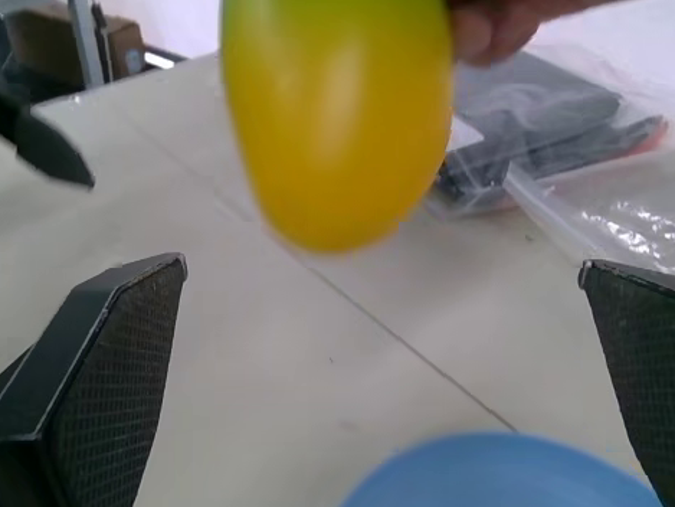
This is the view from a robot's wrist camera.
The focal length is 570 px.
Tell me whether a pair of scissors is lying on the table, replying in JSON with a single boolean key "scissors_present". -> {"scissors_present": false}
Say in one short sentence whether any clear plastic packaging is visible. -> Yes, there is clear plastic packaging on the table.
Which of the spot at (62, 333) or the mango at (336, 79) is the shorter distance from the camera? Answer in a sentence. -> The closer one is the spot at (62, 333).
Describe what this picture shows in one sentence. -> A hand holds a yellow and green mango-like object above a pale tabletop, between two black gripper jaws, with a blue rounded item at the bottom and clear plastic bags in the background.
